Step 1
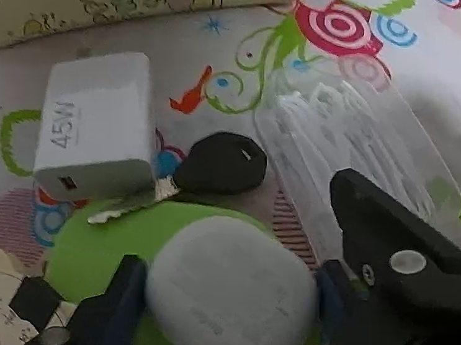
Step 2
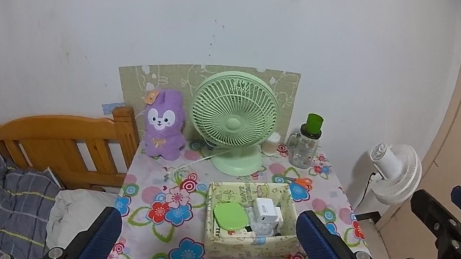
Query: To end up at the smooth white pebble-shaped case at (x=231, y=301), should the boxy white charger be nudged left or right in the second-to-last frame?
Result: Right
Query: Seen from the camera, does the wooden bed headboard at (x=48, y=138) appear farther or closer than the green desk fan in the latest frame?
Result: Farther
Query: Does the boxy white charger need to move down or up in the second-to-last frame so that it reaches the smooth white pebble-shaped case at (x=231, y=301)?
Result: Down
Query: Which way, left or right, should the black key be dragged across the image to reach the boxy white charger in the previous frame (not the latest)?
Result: Left
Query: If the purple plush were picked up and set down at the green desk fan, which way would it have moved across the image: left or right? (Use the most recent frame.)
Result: Right
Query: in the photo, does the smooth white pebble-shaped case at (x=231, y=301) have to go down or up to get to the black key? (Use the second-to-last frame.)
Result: Up
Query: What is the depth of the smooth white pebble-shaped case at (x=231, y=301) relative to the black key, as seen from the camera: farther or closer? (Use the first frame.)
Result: Closer
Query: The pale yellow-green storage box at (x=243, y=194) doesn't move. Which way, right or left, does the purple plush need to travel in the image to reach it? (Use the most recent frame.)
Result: Right
